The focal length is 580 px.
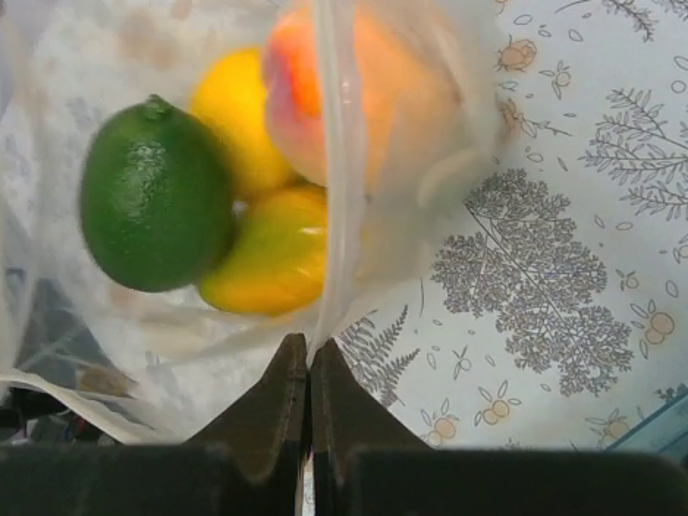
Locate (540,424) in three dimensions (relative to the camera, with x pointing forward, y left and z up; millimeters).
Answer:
(323, -109, -93)

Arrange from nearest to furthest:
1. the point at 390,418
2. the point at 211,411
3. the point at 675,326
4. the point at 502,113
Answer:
1. the point at 390,418
2. the point at 675,326
3. the point at 502,113
4. the point at 211,411

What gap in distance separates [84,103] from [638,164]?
45.4 cm

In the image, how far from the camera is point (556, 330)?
32.0 centimetres

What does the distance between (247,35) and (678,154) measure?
29.5cm

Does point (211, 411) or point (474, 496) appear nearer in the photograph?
point (474, 496)

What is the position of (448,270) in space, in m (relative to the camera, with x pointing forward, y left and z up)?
(0.350, -0.062, -0.008)

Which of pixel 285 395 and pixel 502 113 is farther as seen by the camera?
pixel 502 113

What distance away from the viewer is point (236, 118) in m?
0.243

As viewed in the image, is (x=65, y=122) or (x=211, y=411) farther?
(x=65, y=122)

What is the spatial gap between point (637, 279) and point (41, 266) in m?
0.500

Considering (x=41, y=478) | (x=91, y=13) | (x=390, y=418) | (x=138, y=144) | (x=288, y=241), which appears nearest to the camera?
(x=41, y=478)

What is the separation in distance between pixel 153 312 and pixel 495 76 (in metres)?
0.311

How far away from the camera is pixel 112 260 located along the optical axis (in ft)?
0.741

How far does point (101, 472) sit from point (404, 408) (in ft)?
1.126

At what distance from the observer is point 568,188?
0.319 meters

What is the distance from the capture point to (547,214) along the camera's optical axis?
324 mm

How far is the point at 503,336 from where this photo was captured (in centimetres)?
33.4

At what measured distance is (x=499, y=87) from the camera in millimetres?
338

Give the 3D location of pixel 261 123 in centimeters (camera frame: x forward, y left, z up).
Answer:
(23.5, 3.4, 5.5)

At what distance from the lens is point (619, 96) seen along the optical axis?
308 mm

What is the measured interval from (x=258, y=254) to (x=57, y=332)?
14.07 inches

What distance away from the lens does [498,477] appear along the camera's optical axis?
0.033 m
